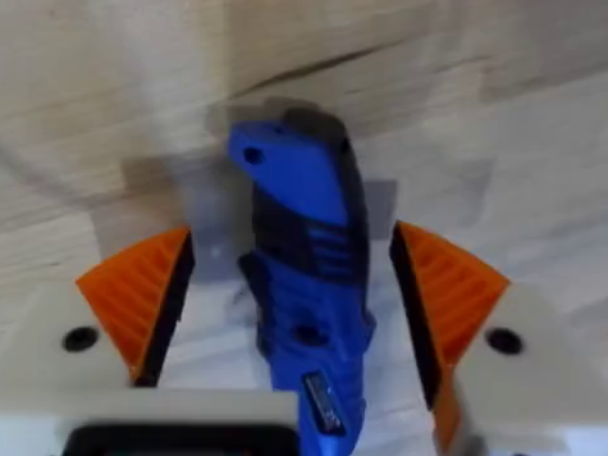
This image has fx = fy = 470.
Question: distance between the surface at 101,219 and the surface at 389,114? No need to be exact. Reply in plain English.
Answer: They're about 13 cm apart.

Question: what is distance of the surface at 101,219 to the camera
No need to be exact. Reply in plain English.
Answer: Close to 20 cm.

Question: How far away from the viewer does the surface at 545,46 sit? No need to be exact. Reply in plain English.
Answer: 20 cm, roughly.

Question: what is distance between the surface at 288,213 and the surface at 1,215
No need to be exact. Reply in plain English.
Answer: About 12 cm apart.

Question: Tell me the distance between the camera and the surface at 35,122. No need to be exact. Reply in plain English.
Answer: Approximately 17 cm.

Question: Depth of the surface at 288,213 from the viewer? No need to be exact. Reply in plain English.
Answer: Roughly 19 cm from the viewpoint.

